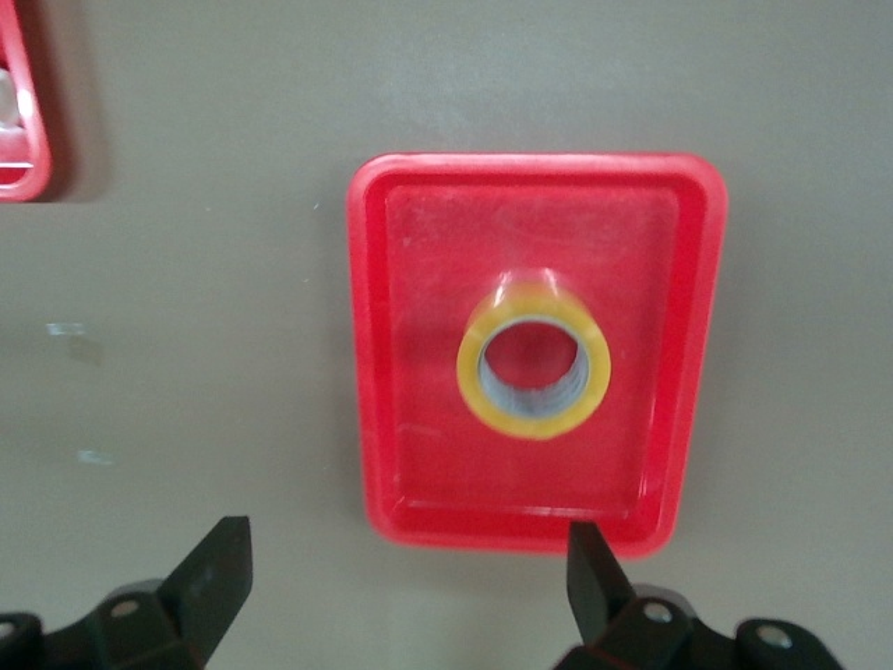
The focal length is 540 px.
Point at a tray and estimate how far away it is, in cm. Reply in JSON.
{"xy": [406, 279], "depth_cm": 43.1}
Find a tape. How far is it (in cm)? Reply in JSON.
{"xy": [533, 371], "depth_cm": 44.8}
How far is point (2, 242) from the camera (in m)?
0.46
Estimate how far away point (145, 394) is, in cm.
49.3
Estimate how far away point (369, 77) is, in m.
0.39
